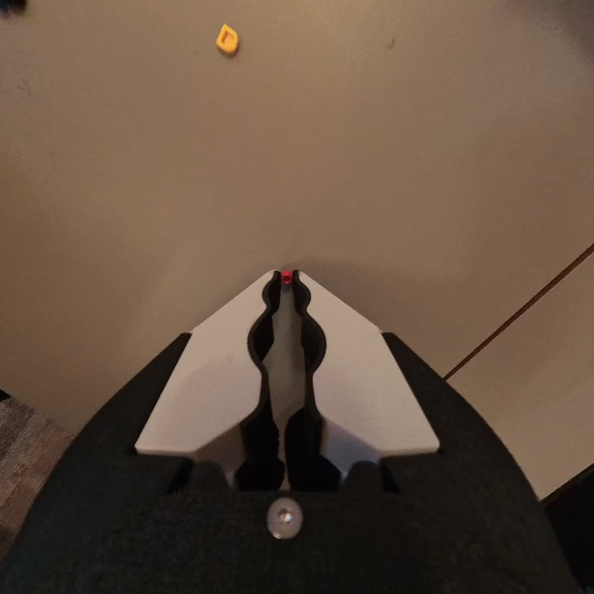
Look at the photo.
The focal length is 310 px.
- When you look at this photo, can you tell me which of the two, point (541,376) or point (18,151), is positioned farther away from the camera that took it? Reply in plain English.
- It's point (541,376).
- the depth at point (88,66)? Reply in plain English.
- It's about 13.5 centimetres away.
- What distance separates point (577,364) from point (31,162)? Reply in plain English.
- About 30.4 centimetres.
